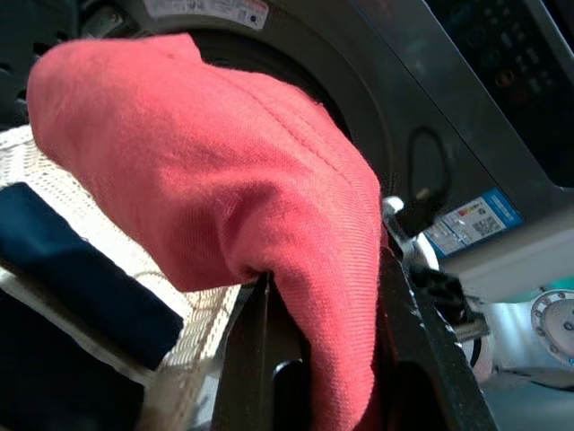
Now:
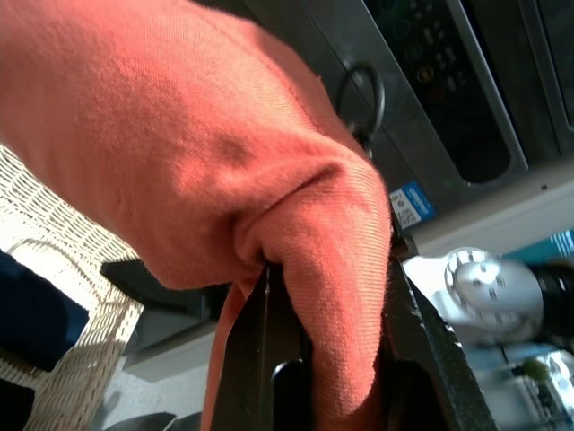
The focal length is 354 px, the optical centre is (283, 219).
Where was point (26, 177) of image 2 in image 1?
hidden
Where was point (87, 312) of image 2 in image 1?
[181, 319]
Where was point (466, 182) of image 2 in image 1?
[558, 187]
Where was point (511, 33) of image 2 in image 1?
out of view
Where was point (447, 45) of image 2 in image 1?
[528, 46]
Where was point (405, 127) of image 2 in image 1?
[484, 134]
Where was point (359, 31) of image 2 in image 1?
[431, 44]
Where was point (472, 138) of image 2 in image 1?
[562, 139]
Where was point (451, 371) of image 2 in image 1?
on the gripper
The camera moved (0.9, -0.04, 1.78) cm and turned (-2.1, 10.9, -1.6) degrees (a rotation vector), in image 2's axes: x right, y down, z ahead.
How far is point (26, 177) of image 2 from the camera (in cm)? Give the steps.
Match in image 1: hidden, so can't triangulate
Depth ≈ 40.7 cm
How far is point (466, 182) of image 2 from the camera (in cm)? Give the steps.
Match in image 1: (558, 187)
Lens distortion: small
Corrected for the turn = (558, 187) rotated by (2.1, -10.9, 1.6) degrees = (464, 184)
Parallax in x = 464 − 466 = -2 px, too small to triangulate
Depth ≈ 40.9 cm
